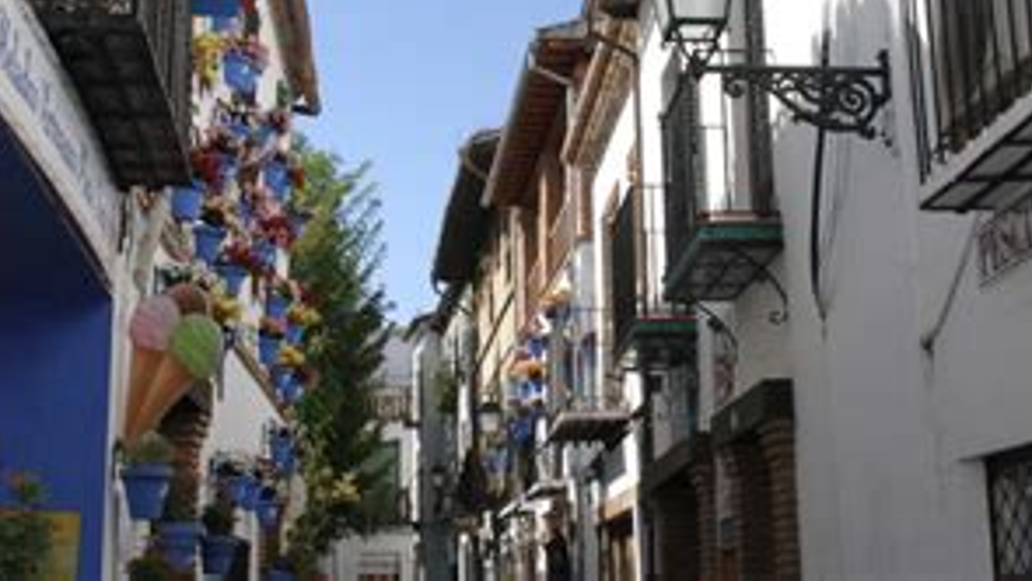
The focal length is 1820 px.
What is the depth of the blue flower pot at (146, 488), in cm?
968.8
